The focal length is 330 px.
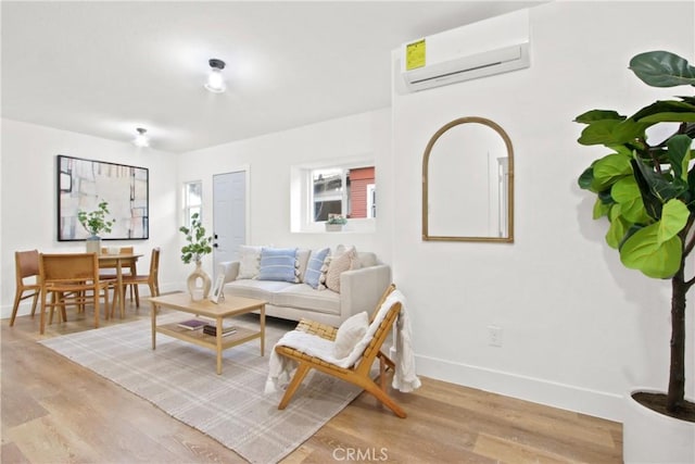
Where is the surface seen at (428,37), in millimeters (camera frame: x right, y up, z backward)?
(562, 1350, -2275)

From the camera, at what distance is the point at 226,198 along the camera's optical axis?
548 centimetres

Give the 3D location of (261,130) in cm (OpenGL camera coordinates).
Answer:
(-125, 147, -476)

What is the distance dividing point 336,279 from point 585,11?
279 centimetres

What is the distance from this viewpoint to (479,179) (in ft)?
7.45

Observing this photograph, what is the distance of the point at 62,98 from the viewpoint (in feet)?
11.5

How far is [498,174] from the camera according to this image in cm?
220

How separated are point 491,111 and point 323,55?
1.41 m

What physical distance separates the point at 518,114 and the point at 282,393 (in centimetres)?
237

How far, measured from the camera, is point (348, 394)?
6.97 feet

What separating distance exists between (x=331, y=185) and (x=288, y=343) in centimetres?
289

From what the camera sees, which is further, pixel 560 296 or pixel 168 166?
pixel 168 166

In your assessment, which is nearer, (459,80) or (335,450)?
(335,450)

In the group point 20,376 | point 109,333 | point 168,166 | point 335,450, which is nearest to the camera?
point 335,450

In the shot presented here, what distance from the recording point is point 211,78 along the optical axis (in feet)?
9.11

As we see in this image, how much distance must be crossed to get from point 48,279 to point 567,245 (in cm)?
473

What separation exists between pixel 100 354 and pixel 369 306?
95.5 inches

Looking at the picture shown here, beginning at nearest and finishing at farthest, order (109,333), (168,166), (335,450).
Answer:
(335,450), (109,333), (168,166)

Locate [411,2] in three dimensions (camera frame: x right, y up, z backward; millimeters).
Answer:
(403, 1452, -2076)

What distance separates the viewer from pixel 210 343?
2.49 m

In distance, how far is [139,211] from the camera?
214 inches

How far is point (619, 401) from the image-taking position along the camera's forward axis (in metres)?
1.84

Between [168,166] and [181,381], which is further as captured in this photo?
[168,166]
